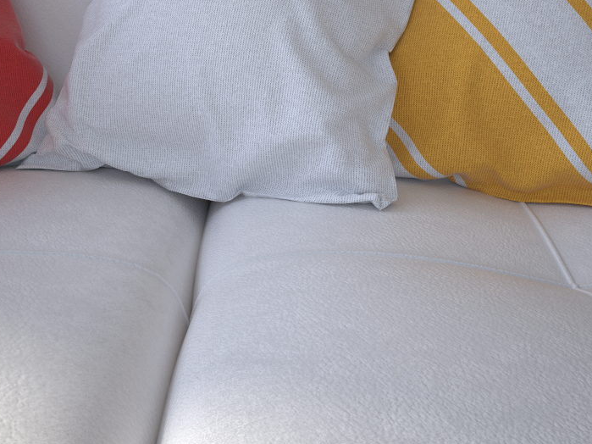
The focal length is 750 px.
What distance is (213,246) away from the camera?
89 centimetres

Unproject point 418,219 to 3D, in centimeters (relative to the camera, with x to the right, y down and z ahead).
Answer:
(14, 0, 89)

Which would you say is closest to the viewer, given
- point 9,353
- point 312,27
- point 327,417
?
point 327,417

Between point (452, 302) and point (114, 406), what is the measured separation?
31 centimetres

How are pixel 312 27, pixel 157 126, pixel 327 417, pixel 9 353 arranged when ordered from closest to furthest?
1. pixel 327 417
2. pixel 9 353
3. pixel 312 27
4. pixel 157 126

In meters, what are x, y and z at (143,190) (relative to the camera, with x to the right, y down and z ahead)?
(-0.20, -0.04, 1.00)

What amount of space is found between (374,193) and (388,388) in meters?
0.39

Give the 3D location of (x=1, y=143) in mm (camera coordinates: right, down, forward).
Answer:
(-398, -106, 1000)

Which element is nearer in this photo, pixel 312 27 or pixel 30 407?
pixel 30 407

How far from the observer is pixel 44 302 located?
2.21ft

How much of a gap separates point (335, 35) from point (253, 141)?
0.17m

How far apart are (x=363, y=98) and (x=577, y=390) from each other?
0.47 metres

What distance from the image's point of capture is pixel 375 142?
95 cm

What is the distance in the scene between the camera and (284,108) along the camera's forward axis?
91 cm

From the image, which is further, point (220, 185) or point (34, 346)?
point (220, 185)

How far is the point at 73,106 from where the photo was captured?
99 cm

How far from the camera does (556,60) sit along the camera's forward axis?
93 cm

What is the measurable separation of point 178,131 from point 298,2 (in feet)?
0.73

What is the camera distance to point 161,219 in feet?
3.05

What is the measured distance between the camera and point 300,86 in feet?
2.97

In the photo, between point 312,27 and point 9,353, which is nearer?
point 9,353

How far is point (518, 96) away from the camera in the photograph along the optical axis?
3.10 ft

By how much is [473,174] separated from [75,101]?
531 mm
